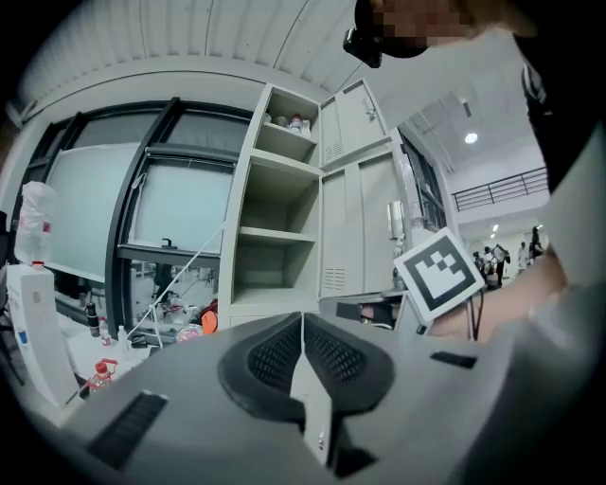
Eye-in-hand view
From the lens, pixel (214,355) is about 0.05 m away.
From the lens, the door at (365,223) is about 0.36 m away.
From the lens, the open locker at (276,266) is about 0.78 m away.
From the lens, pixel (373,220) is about 0.35 m away.
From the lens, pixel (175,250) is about 0.79 m away.
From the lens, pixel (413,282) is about 0.11 m away.
